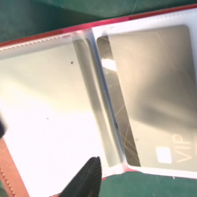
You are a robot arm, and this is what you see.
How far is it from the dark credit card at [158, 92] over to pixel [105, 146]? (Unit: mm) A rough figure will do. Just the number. 49
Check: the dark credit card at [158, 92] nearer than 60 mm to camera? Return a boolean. False
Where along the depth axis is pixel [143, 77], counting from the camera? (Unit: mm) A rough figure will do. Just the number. 99
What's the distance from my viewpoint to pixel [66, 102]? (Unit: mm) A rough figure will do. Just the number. 120
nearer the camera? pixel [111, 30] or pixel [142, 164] pixel [111, 30]
